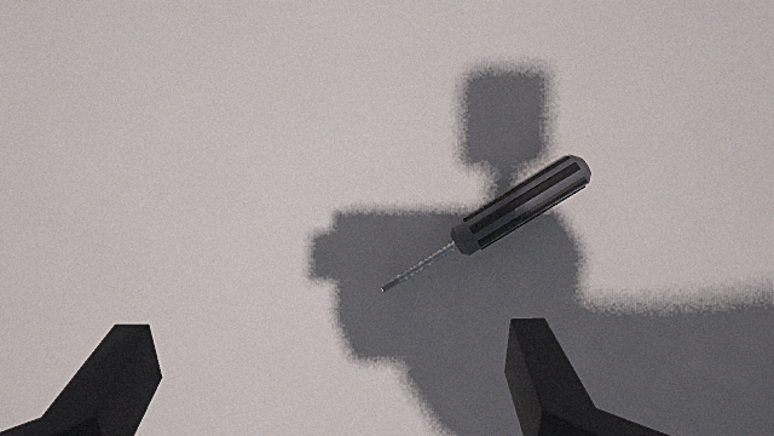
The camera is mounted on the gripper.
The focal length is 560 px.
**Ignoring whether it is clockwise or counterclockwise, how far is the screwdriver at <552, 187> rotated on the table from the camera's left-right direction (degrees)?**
About 32°

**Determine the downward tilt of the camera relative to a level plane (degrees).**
About 87°

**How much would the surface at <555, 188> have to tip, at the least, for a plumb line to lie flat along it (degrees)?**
About 83°

